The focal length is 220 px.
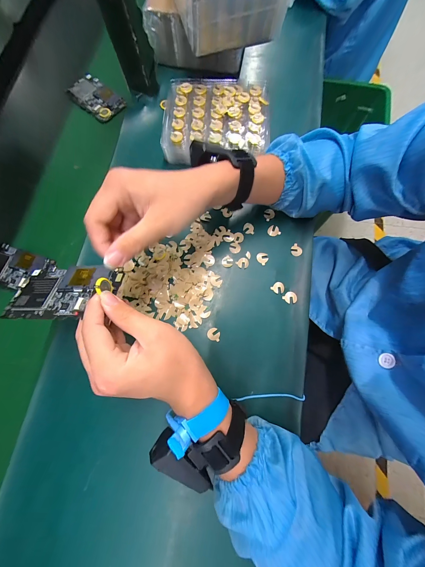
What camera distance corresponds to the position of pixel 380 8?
556 millimetres

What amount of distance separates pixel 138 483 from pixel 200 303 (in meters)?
0.265

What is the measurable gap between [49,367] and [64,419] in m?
0.074

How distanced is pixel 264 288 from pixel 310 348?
0.238 metres

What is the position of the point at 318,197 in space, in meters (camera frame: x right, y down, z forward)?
(0.147, -0.118, 0.301)

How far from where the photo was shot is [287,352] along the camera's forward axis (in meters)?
0.310

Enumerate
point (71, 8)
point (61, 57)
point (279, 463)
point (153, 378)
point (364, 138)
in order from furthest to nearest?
1. point (61, 57)
2. point (71, 8)
3. point (364, 138)
4. point (279, 463)
5. point (153, 378)

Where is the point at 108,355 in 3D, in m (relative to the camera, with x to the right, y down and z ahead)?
(-0.086, 0.060, 0.180)

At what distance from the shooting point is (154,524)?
288 mm

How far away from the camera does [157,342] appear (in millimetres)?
195

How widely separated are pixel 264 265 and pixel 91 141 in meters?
0.483

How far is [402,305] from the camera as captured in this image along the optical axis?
29.4 cm

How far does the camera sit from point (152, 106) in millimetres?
413

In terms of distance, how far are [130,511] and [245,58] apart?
0.786m

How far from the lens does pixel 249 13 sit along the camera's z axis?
303mm

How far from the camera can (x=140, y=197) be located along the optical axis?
0.210m

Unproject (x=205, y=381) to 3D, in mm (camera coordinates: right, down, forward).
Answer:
(-7, 99, 221)

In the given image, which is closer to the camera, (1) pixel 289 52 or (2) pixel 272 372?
(2) pixel 272 372

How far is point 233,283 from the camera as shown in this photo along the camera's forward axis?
331 mm

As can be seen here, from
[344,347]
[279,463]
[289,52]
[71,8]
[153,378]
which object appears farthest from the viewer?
[71,8]

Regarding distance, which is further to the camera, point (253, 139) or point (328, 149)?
point (253, 139)

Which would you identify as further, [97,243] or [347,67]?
[347,67]

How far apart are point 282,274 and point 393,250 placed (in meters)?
0.271
